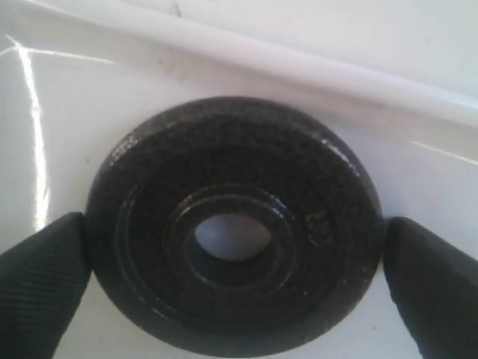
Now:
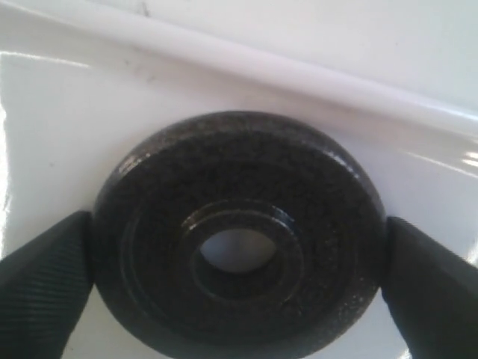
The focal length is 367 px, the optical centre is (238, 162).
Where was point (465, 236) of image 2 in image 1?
out of view
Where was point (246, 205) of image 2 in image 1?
moved
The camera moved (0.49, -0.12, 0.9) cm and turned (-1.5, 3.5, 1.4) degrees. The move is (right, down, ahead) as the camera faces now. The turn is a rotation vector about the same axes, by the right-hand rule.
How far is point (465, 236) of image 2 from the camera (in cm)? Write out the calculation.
Same point in image 1: out of view, so can't triangulate
Depth ≈ 12.2 cm
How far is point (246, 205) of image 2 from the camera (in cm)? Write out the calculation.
Same point in image 1: it moved, so can't triangulate
Depth ≈ 9.8 cm
